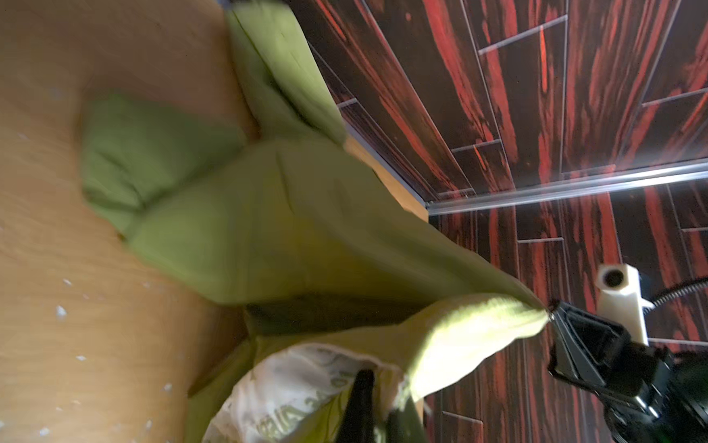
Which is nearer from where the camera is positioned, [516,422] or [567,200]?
[516,422]

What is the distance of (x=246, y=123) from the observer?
37.8 cm

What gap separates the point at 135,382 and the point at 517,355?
2.531 ft

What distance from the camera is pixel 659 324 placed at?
1.732 ft

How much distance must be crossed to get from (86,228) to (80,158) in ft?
0.178

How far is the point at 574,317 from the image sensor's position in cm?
25.7

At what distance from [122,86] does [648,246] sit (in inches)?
38.35

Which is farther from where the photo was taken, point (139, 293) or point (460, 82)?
point (460, 82)

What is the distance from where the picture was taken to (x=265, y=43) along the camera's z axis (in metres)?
0.348

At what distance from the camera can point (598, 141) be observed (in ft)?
1.751

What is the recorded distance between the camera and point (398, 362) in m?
0.089

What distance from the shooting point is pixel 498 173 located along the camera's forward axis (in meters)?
0.701

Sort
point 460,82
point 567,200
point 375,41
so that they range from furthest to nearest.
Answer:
point 567,200, point 460,82, point 375,41

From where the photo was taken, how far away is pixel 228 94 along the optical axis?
0.362 meters

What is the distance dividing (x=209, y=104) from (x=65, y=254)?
0.642 ft

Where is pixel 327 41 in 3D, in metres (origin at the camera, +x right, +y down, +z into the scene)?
(-0.038, -0.253, 0.423)

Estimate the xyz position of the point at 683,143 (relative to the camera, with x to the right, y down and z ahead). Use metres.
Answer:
(0.680, -0.153, 0.505)

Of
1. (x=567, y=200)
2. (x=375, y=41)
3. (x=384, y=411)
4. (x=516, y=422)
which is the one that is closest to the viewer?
(x=384, y=411)

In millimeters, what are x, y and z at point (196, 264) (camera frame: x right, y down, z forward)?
(-150, 40, 276)

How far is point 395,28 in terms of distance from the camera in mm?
385

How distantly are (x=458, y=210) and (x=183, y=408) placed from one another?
818 mm

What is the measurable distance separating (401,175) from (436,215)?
0.236 meters

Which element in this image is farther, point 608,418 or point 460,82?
point 460,82
